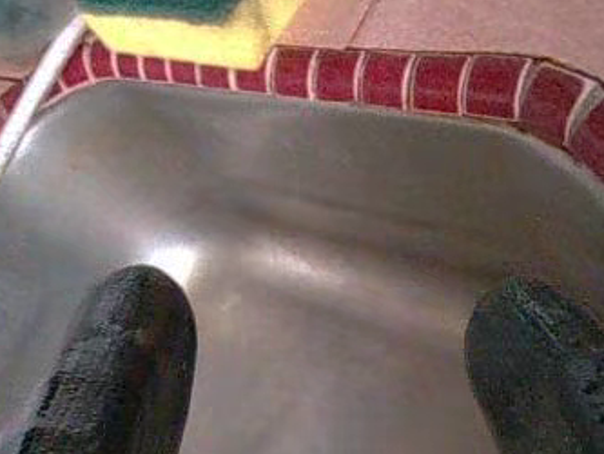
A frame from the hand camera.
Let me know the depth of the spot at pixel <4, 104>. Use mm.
354
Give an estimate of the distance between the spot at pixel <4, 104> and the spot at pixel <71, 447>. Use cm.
32.7
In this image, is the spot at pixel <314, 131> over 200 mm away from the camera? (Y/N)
Y
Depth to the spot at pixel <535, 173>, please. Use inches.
8.3
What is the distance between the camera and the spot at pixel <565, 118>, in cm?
19.3
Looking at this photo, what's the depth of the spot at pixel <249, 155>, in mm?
322
